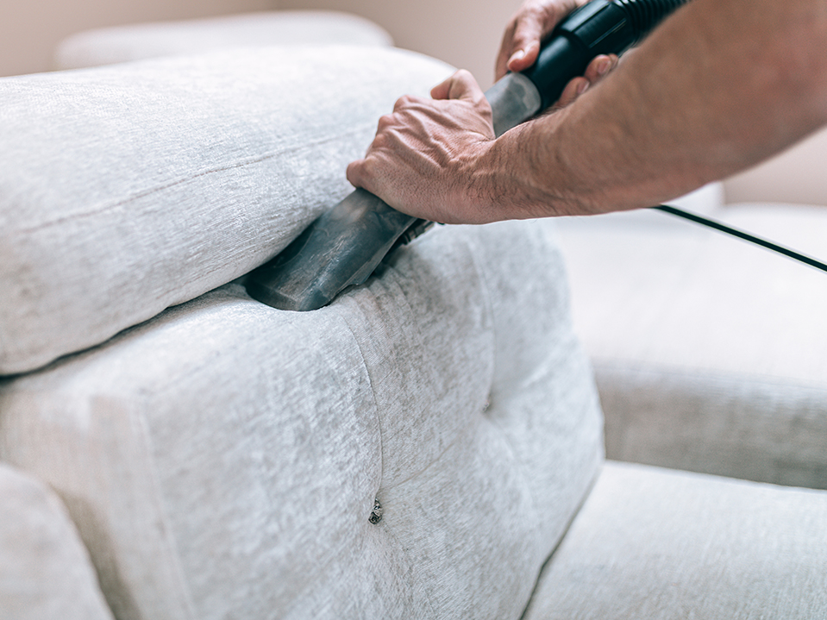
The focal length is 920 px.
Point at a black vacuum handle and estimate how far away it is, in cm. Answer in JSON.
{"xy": [595, 39], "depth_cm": 76.7}
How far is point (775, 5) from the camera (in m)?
0.52
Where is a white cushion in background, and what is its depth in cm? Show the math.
Position in the image: (216, 34)
Opposite edges: (58, 47), (378, 25)
Apparent size = √((378 − 58)² + (47 − 25)²) = 321 px
Actual size ≈ 48.5 cm
Distance = focal length × actual size ÷ apparent size = 920 × 48.5 ÷ 321 = 139.0 cm
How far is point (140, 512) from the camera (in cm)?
50.2
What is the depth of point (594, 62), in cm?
77.6
